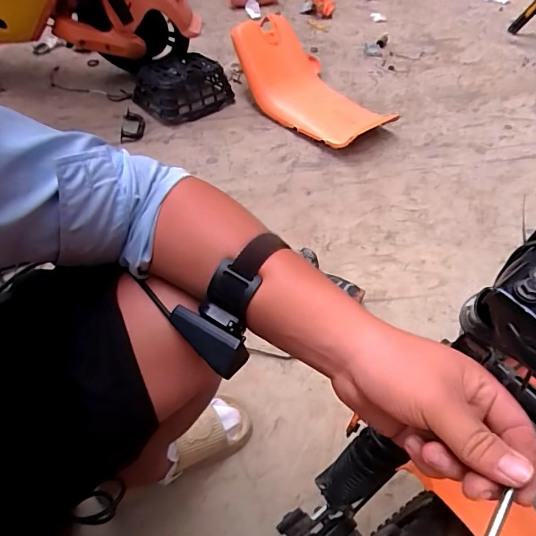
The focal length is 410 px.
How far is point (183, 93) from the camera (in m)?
1.470
